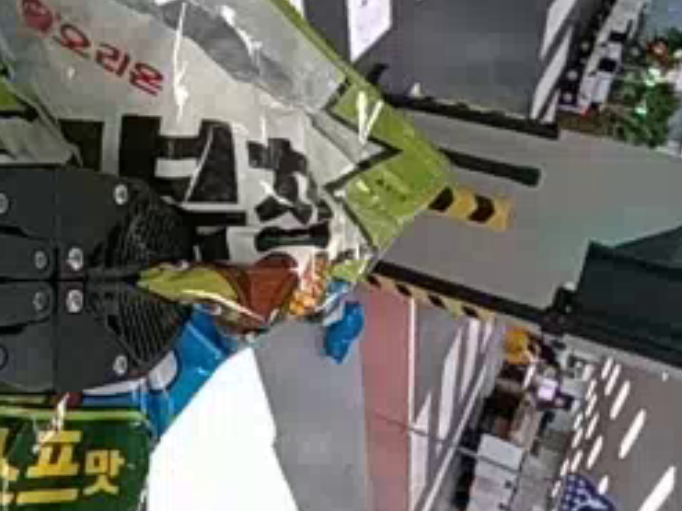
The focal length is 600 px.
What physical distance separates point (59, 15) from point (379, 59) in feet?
9.552

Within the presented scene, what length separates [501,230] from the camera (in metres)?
2.767

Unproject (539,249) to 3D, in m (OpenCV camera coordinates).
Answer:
(0.916, -0.025, 2.704)

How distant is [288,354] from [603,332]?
5.214 feet

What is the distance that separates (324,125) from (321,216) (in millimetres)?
40

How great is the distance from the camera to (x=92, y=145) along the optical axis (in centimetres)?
23.2

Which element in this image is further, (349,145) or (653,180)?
(653,180)

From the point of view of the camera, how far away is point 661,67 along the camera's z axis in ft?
31.189

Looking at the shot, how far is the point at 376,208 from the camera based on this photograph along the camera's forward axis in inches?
10.33

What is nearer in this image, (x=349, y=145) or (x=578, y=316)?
(x=349, y=145)

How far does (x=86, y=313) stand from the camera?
0.642 ft

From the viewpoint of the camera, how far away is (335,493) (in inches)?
168.81

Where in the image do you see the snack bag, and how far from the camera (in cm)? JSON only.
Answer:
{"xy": [56, 459], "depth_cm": 25.9}

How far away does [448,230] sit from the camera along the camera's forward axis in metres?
2.894

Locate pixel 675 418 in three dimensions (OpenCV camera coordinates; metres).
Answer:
(3.978, 1.942, 6.777)

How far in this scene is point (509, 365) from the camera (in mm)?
10646

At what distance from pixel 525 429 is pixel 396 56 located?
840.5 cm

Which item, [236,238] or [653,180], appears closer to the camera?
[236,238]
